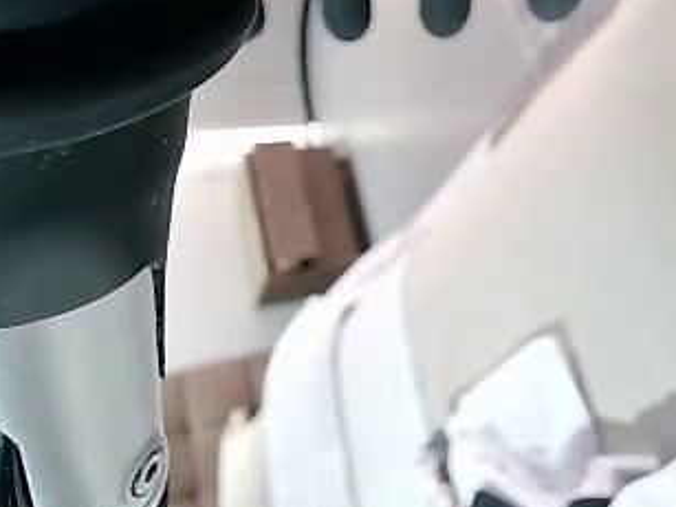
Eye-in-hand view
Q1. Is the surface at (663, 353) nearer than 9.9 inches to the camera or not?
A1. no

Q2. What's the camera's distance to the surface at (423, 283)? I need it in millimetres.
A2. 774 millimetres

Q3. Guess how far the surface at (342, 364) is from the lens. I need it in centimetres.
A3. 114.6 centimetres

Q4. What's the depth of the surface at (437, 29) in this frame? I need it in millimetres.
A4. 180 millimetres

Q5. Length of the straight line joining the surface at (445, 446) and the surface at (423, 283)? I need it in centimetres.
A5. 18.6 centimetres

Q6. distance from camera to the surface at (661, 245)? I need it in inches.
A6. 17.4 inches

